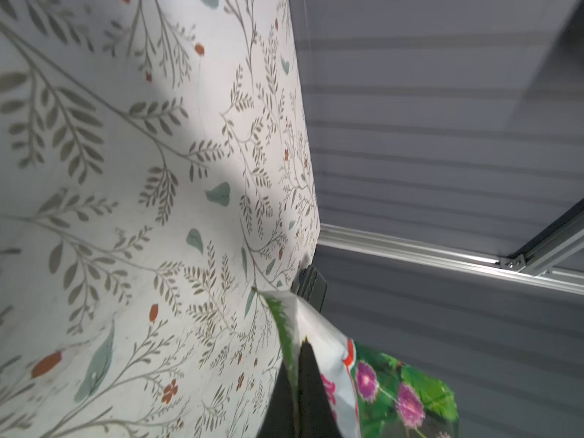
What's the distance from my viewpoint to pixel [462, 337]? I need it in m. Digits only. 0.497
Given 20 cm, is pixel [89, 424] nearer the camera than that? Yes.
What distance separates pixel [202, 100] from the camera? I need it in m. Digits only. 0.157
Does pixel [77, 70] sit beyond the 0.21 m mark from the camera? No.
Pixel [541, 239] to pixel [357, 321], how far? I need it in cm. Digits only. 38.3
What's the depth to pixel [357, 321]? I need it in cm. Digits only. 54.6
